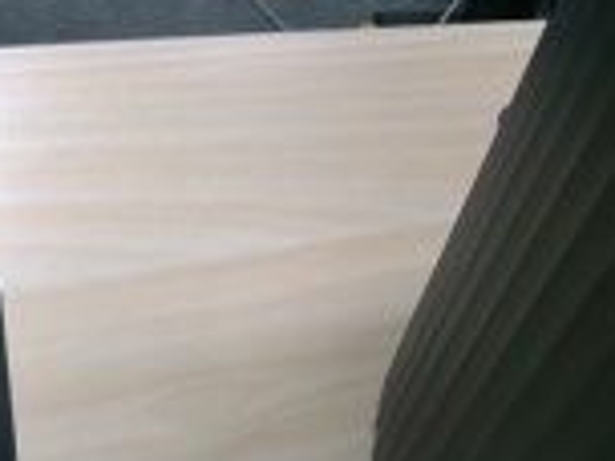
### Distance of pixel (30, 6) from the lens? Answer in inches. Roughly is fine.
57

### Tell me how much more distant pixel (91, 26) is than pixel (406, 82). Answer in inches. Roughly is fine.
42

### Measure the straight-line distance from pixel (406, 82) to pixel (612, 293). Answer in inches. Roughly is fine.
10

